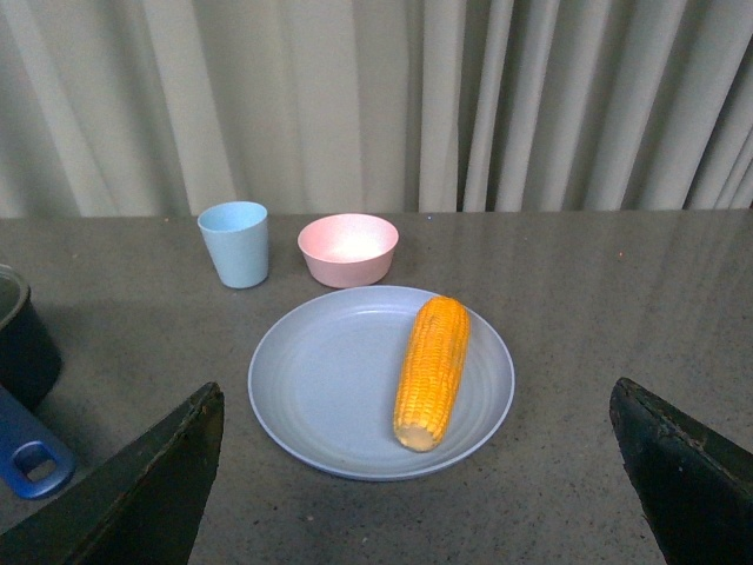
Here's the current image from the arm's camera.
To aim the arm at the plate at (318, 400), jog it 59 mm left and 213 mm down.
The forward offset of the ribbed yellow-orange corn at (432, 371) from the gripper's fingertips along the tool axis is 209 mm.
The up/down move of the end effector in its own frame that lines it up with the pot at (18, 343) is 160 mm down.
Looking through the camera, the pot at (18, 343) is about 380 mm away.
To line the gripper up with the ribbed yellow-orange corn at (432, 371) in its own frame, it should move 35 mm right and 170 mm down.
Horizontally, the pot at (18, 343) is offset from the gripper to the left.
